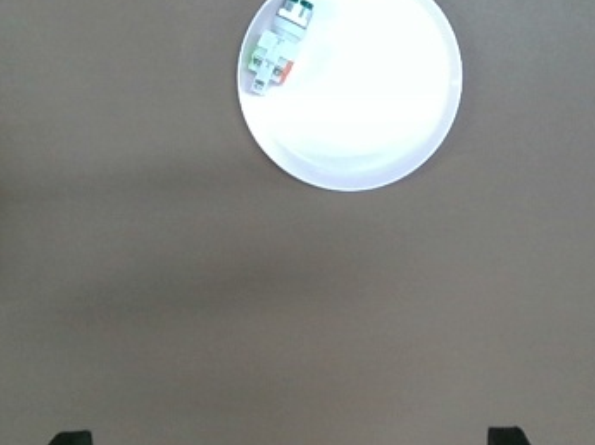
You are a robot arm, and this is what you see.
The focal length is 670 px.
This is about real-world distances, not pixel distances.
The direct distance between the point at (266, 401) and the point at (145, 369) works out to twelve centimetres.
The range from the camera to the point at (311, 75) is fifty-six centimetres.
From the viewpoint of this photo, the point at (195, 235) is sixty centimetres away.
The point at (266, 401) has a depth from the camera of sixty-three centimetres.
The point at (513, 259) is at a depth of fifty-eight centimetres.
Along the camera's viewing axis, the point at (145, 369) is sixty-three centimetres out.
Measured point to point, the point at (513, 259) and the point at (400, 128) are fifteen centimetres apart.
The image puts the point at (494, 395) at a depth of sixty-one centimetres.
